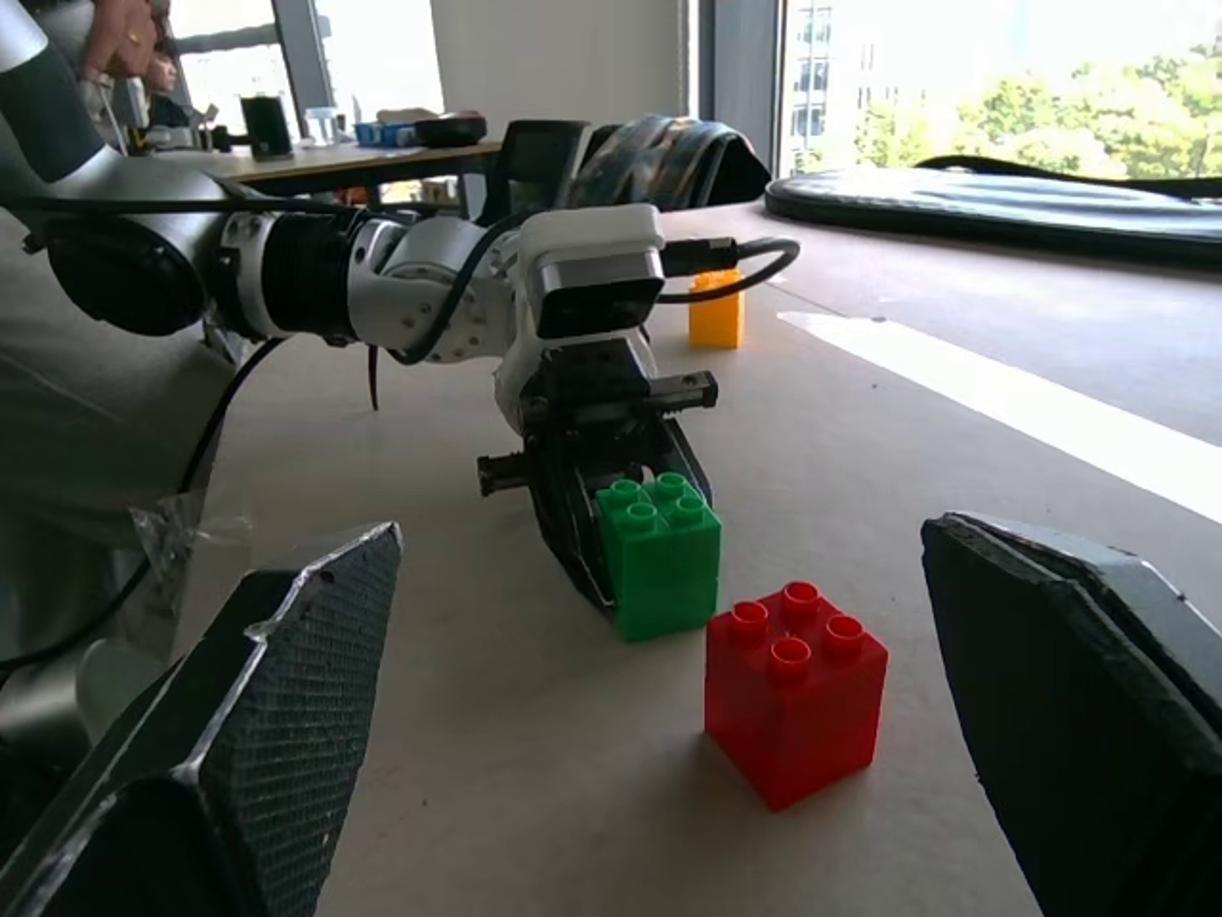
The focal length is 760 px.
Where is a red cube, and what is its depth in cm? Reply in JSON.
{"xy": [795, 690], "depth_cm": 16.2}
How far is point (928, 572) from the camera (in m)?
0.10
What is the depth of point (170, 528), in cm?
29.8
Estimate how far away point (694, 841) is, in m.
0.17
